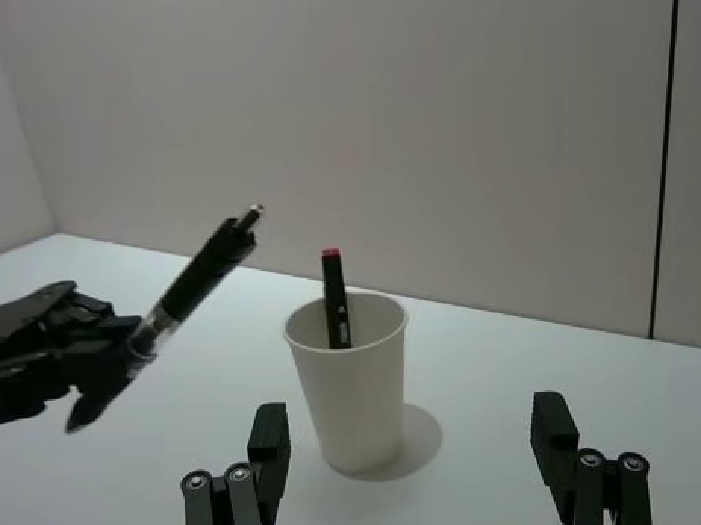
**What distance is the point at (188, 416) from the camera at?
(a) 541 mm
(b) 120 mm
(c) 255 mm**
a

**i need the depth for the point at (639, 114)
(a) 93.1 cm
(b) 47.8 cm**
b

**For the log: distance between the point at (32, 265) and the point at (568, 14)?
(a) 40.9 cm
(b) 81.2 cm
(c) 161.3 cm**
b

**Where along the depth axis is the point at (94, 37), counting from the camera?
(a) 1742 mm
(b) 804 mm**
b

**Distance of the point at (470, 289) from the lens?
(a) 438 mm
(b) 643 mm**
b

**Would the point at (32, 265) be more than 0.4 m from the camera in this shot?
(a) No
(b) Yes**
b

